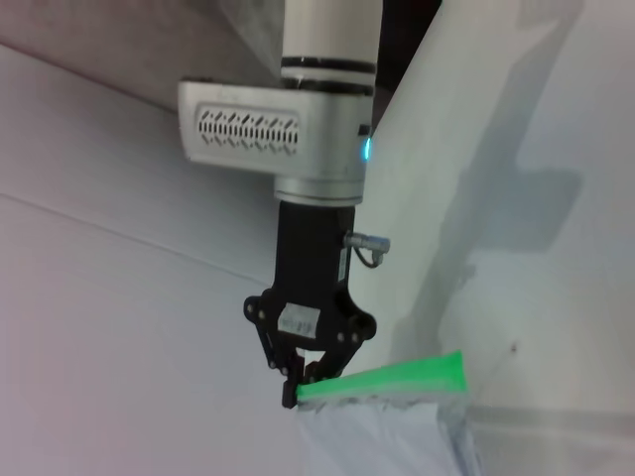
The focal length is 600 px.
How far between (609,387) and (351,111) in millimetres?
155

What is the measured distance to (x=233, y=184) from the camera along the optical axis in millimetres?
985

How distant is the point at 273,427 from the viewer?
0.652 metres

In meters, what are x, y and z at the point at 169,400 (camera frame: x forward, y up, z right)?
(0.622, -0.164, -0.145)

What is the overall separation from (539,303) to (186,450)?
0.410 meters

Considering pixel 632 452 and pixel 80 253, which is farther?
pixel 80 253

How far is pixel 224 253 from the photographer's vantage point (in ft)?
2.775

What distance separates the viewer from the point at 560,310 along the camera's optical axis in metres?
0.278

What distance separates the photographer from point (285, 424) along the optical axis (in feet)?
2.173

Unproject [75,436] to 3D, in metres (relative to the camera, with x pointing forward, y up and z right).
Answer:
(0.551, -0.177, -0.212)

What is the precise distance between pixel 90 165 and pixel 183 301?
0.268 metres

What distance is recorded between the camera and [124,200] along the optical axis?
83.7 cm

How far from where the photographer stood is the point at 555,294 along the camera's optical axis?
0.285 m

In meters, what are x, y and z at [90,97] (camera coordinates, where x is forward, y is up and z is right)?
(0.976, 0.229, -0.352)

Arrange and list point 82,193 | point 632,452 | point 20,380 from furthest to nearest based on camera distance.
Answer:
1. point 82,193
2. point 20,380
3. point 632,452

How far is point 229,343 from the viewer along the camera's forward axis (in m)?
0.720

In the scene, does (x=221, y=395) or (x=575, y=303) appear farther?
(x=221, y=395)

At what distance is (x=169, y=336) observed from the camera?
0.689m

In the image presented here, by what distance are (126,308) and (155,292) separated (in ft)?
0.160

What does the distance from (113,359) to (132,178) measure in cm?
33.2

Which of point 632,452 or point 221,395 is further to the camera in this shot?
point 221,395

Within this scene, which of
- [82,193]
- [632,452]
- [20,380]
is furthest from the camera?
[82,193]

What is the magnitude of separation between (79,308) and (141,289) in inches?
3.20
